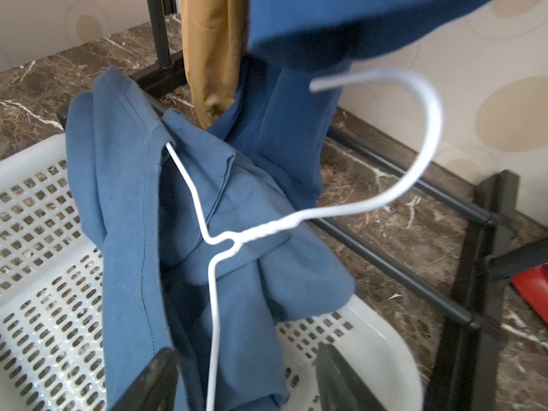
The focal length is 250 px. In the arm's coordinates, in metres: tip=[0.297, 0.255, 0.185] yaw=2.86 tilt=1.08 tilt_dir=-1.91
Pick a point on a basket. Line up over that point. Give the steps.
Basket: at (2, 373)
Spot straight below the gripper: (235, 376)
Error right in the image ≈ -0.200 m
Error up in the image ≈ 0.004 m
Image right, in the arm's axes = (cos(yaw), sin(yaw)) = (cos(2.86), sin(2.86)) = (-0.961, 0.278)
Image up, in the arm's axes = (-sin(yaw), cos(yaw)) = (-0.278, -0.961)
Move = error right × image right + error up × image up = -0.200 × (-0.961, 0.278) + 0.004 × (-0.278, -0.961) = (0.191, -0.059) m
New position = tip + move = (0.297, 0.255) + (0.191, -0.059) = (0.488, 0.196) m
Length of the move = √(0.191² + (-0.059)²) = 0.200 m
Already lined up (within 0.02 m)? 0.200 ≥ 0.02, so no
